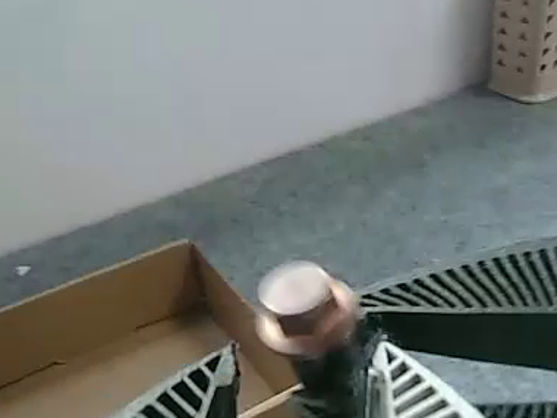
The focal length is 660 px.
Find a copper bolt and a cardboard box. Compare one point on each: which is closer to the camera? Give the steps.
Copper bolt: pixel (308, 317), depth ≈ 13.6 cm
Cardboard box: pixel (40, 368), depth ≈ 40.2 cm
Depths: 13.6 < 40.2
Closer: copper bolt
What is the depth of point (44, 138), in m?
0.49
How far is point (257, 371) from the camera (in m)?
0.39
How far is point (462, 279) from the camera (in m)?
0.16
